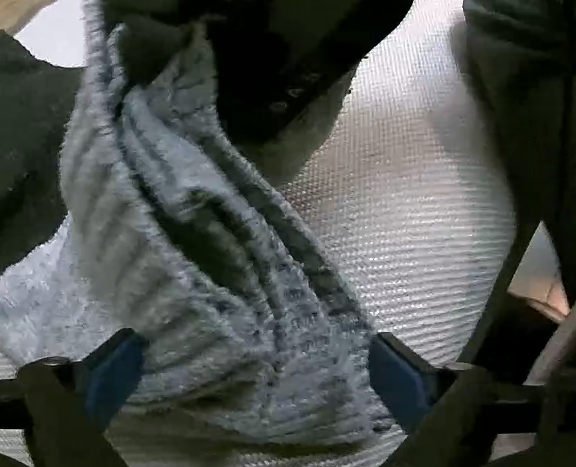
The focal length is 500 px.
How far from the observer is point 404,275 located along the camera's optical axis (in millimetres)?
286

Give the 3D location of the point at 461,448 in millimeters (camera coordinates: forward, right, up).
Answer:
(74, 29, -35)

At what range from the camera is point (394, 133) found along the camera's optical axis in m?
0.36

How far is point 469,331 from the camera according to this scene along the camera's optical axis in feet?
0.86

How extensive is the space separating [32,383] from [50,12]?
0.67 meters

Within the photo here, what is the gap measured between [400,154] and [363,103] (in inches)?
2.58

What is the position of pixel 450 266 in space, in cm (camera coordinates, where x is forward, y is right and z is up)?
(28.5, 9.6, -1.9)

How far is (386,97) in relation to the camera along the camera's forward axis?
386 millimetres

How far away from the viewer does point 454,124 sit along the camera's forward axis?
354 mm

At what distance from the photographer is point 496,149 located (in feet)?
1.10

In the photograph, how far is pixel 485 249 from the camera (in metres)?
0.29

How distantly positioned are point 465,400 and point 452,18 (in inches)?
17.49

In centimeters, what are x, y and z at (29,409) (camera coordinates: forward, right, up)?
(7.9, -4.7, -3.3)

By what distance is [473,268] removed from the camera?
28.3 cm

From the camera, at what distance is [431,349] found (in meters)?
0.26
